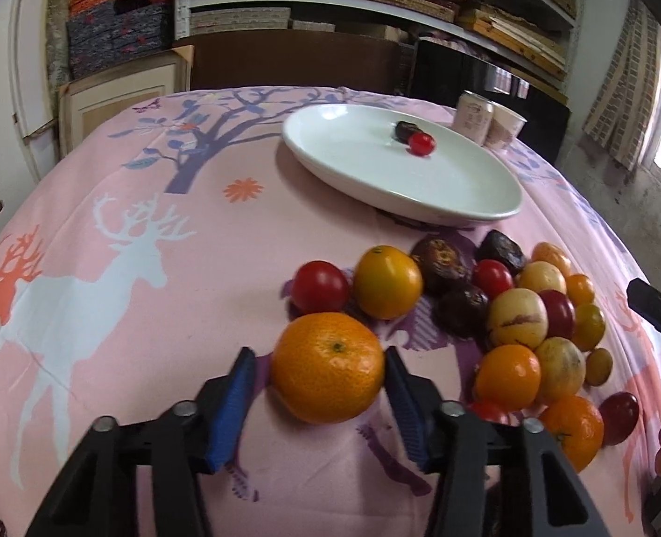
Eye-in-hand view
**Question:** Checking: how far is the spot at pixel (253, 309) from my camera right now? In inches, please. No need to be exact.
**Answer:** Roughly 6 inches from the viewpoint.

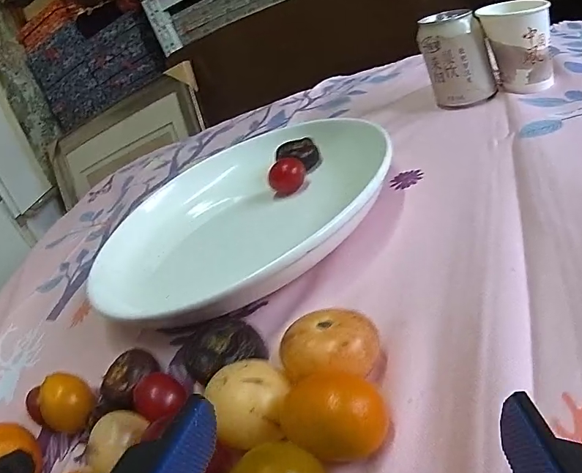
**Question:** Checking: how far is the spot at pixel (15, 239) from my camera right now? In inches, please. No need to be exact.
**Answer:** Roughly 53 inches from the viewpoint.

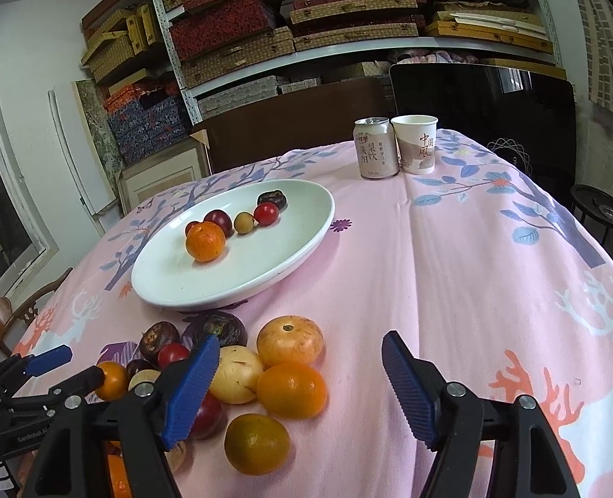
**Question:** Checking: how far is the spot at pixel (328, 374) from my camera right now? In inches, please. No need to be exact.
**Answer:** Roughly 6 inches from the viewpoint.

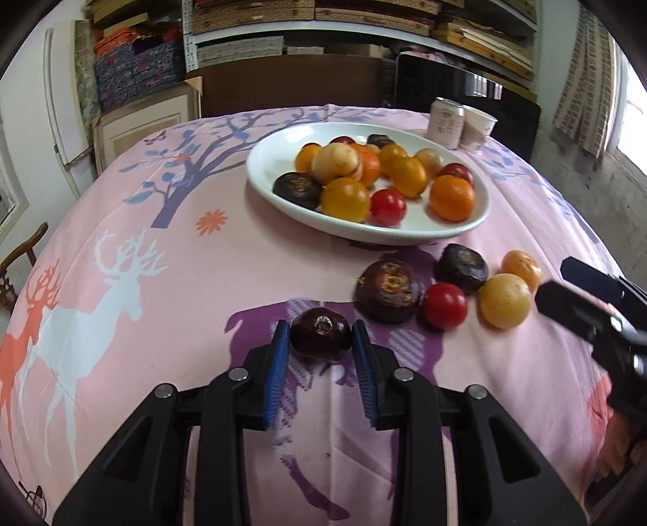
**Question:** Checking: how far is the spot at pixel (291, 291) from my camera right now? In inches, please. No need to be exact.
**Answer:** Roughly 6 inches from the viewpoint.

